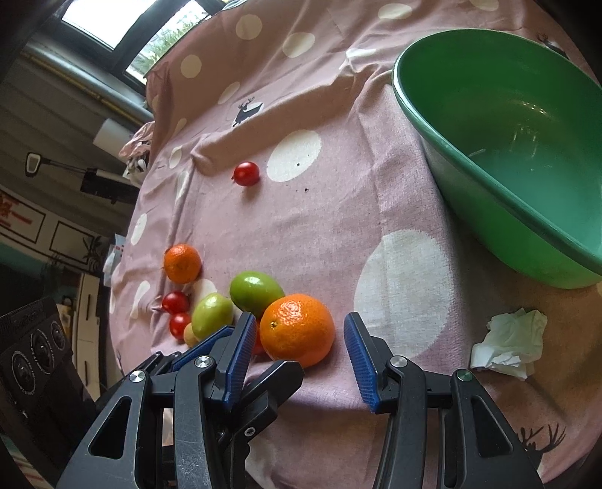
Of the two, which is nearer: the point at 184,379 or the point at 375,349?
the point at 184,379

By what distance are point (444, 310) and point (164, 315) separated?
0.854ft

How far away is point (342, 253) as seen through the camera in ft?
0.520

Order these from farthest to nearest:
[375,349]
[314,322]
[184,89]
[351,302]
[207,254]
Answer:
1. [184,89]
2. [207,254]
3. [351,302]
4. [314,322]
5. [375,349]

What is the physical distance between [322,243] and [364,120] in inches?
4.40

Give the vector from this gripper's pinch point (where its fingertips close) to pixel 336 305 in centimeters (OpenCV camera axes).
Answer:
(2.3, -0.6, 2.0)

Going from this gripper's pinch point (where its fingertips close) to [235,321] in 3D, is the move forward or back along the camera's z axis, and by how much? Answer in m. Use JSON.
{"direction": "forward", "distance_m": 0.059}

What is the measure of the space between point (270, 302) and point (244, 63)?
0.531m

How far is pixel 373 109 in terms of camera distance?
6.37 inches

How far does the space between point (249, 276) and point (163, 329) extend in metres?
0.144

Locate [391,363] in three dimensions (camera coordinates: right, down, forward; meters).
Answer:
(0.033, 0.039, 0.074)

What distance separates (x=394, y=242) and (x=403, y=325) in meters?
0.047

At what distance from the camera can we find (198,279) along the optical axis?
0.242 meters

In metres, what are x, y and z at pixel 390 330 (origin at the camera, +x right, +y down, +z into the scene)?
(0.049, 0.039, 0.115)

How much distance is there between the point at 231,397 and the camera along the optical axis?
0.065 m

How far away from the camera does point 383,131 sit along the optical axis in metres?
0.149

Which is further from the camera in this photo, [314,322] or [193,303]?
[193,303]

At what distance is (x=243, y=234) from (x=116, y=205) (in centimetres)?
197.6

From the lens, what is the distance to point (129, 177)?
61.4 centimetres

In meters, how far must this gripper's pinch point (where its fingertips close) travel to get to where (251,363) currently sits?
0.062

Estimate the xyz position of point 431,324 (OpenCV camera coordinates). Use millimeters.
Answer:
(62, 31, 94)

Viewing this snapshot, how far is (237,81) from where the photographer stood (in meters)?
0.398

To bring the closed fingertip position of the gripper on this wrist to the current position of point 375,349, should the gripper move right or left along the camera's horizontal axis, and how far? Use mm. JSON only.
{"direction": "right", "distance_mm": 29}

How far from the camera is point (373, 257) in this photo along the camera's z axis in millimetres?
139

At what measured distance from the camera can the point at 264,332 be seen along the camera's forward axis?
0.420 feet

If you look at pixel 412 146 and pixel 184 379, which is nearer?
pixel 184 379

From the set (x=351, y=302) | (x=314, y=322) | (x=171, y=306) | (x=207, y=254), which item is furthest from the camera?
(x=207, y=254)
